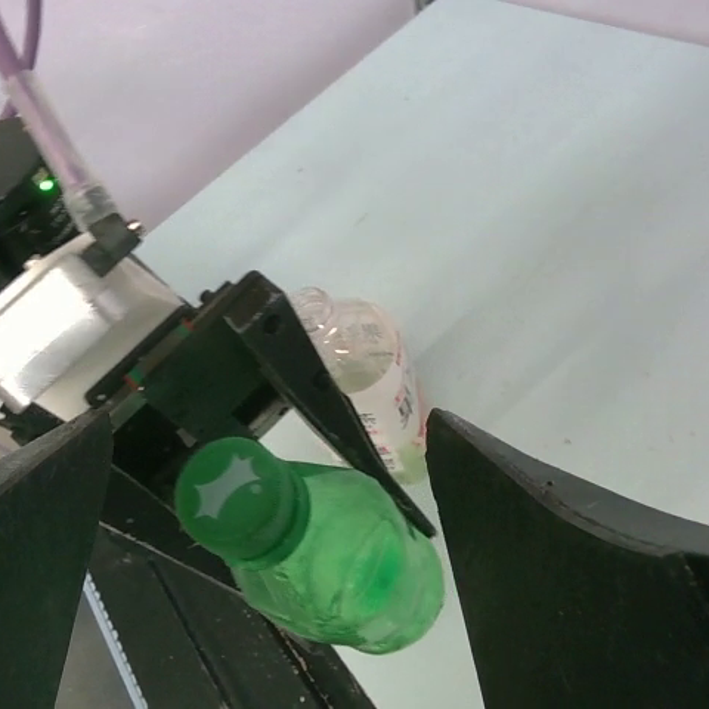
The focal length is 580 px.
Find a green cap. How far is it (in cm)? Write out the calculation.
Location: (242, 501)
Opposite edges: (187, 465), (299, 540)
Size in the image = √((299 - 187)² + (540 - 465)²) = 135 px
Physical size ≈ 3.5 cm
Distance = focal length · physical size / size in the image = 580 · 3.5 / 135 = 15.0 cm
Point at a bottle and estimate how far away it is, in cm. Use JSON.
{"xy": [321, 550], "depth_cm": 17.1}
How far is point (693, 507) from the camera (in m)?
0.407
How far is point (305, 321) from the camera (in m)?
0.343
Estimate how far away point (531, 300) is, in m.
0.542
